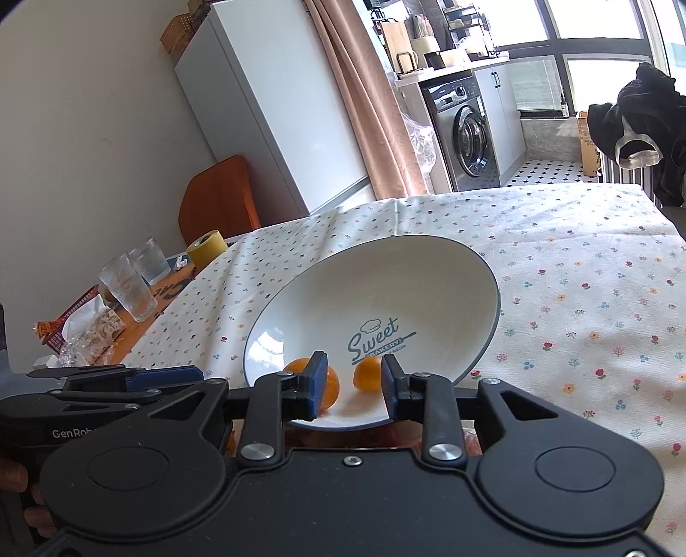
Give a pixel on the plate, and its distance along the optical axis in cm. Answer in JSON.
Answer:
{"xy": [428, 274], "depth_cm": 27.8}

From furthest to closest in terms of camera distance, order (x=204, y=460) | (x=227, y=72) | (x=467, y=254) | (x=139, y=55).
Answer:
(x=139, y=55) > (x=227, y=72) > (x=467, y=254) > (x=204, y=460)

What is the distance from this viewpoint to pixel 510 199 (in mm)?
378

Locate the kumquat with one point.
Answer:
(368,373)

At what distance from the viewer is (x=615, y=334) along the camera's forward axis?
168mm

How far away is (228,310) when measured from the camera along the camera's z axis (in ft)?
1.237

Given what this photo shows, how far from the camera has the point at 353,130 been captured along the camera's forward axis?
1147 mm

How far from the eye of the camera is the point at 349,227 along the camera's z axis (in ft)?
1.500

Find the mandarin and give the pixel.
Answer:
(330,383)

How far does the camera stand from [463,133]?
63.03 inches

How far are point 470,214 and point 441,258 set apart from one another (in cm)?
14.9

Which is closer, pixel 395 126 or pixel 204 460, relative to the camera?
pixel 204 460

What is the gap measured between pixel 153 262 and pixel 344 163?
0.781m

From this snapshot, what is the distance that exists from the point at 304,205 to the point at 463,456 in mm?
1085

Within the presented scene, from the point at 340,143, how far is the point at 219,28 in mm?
633

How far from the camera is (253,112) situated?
0.916m

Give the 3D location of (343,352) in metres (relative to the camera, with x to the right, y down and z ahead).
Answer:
(-0.008, 0.058, 0.261)

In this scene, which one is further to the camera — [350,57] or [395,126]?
[395,126]

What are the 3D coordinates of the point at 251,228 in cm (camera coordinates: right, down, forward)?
(-35.8, -19.1, 108.4)

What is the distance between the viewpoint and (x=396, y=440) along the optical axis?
0.549 ft
